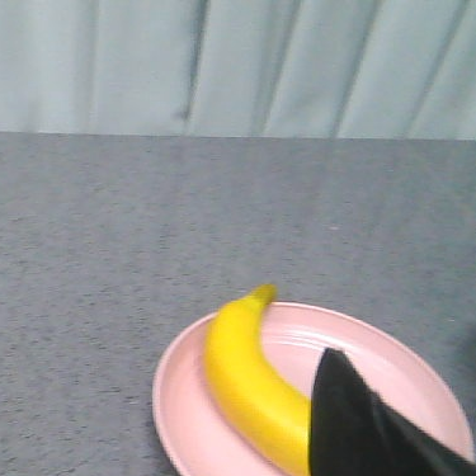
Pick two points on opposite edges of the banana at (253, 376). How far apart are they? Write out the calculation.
Physical size ≈ 12.1 cm
Edges: (231, 301), (281, 469)
Size in the image = sqrt((281 - 231)^2 + (469 - 301)^2) = 175 px
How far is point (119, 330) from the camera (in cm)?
47.5
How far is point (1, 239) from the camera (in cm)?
55.7
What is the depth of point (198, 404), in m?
0.41
